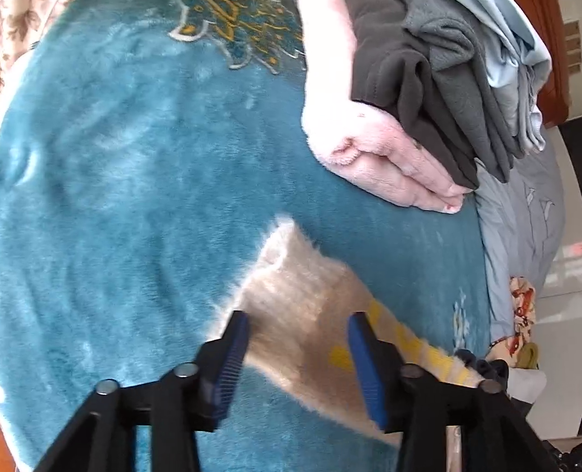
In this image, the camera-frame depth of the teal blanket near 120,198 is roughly 0.107 m.
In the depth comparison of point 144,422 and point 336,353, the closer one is point 144,422.
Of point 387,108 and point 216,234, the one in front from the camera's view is point 216,234.
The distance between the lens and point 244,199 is 0.149 m.
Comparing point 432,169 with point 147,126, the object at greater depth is point 432,169.
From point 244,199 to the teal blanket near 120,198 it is 0.067 m.
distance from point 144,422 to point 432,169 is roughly 0.272 m
